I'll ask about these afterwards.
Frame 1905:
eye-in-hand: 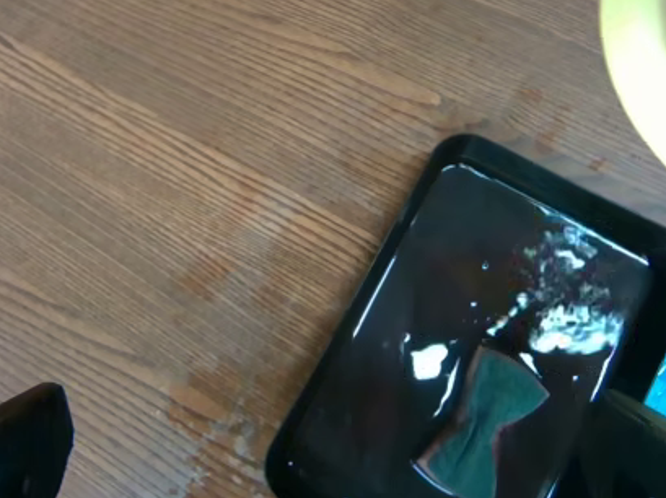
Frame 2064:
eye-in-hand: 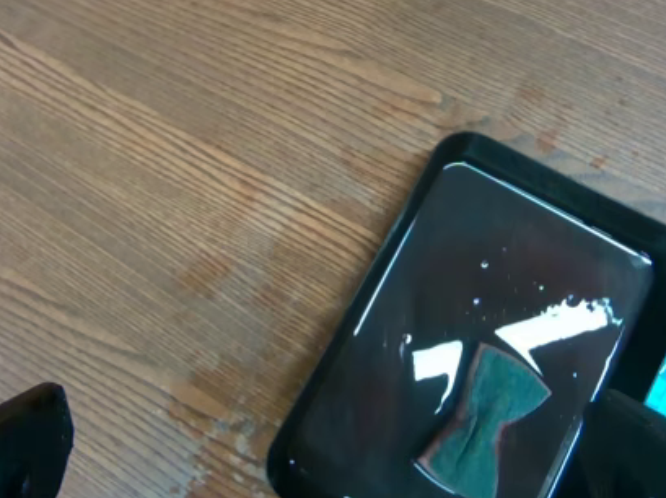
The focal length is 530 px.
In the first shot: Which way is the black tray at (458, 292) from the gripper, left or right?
I'd say right.

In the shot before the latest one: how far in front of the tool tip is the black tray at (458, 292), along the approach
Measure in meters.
About 0.250 m, forward only.

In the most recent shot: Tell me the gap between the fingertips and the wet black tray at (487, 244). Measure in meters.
0.312 m.

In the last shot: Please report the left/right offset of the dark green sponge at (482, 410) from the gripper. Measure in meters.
About 0.106 m right, I think.

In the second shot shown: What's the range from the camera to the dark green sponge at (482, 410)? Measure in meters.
I'd say 0.361 m.

